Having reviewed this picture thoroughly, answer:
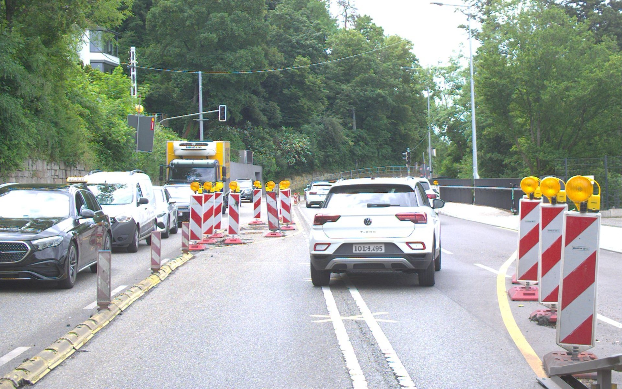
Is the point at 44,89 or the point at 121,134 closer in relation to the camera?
the point at 44,89

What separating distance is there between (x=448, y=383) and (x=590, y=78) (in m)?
36.5

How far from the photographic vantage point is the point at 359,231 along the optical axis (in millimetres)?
14820

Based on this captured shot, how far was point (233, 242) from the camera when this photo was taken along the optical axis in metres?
27.8

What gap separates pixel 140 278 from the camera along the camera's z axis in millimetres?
17548

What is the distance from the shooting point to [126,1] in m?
38.4

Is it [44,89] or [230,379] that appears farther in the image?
[44,89]

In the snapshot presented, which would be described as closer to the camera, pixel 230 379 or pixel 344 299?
pixel 230 379

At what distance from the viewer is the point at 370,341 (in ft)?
35.3

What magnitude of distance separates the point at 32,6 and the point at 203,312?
21533 millimetres

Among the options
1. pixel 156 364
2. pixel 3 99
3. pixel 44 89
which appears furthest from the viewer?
pixel 44 89

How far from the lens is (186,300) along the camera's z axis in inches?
567

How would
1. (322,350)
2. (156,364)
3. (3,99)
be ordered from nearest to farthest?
(156,364)
(322,350)
(3,99)

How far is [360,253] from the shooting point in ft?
48.7

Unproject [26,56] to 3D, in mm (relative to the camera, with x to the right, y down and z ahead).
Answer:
(-7468, -3528, 29346)

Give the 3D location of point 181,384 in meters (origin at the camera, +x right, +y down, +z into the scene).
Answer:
(-0.97, 1.47, 8.48)

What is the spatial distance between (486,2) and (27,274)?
190 feet

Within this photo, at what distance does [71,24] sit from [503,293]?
2047 cm

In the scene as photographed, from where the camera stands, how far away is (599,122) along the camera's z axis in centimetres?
4370

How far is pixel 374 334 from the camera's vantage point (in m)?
11.2

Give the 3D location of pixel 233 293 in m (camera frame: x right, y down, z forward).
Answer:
(-1.05, 1.42, 15.31)

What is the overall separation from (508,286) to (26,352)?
8.02 meters

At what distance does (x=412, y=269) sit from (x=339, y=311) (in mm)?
1807
